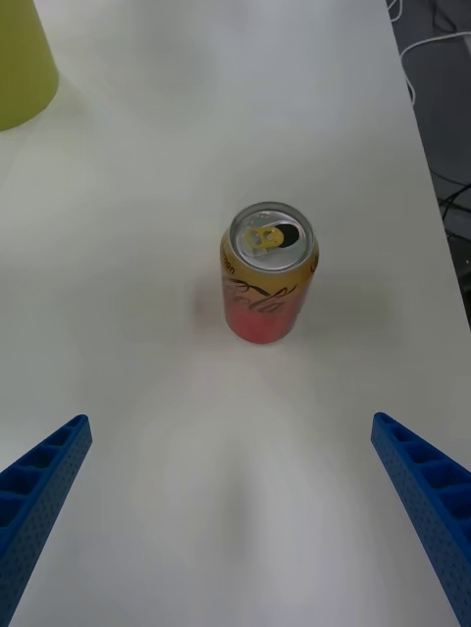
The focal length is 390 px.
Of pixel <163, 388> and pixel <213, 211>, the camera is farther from pixel <213, 211>.
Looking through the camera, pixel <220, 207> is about 16.0 in away.
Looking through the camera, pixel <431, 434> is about 12.4 in away.
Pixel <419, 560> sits 11.1 in from the camera.
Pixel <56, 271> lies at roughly 14.8 in from the camera.
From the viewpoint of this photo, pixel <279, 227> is 9.8 in away.
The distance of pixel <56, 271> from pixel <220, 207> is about 7.0 in.
